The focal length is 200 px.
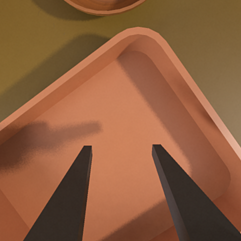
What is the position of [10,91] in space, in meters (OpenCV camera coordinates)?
(-0.141, -0.038, 0.249)

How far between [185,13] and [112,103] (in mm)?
137

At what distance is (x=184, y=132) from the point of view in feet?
0.815

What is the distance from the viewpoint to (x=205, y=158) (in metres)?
0.251

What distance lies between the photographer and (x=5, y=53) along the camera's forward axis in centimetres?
24.5

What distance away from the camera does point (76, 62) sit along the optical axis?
24.5 centimetres

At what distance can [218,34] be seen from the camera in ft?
0.788

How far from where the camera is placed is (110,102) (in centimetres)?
24.6

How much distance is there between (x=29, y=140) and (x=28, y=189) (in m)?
0.064

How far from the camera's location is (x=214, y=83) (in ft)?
0.805

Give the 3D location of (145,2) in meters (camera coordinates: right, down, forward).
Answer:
(0.030, -0.141, 0.238)

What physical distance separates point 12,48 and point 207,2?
242mm

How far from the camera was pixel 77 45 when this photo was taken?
24.3cm

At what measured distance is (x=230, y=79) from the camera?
0.803ft

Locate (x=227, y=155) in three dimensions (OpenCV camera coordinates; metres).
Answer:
(0.113, 0.037, 0.218)

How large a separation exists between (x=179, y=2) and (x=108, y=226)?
291mm
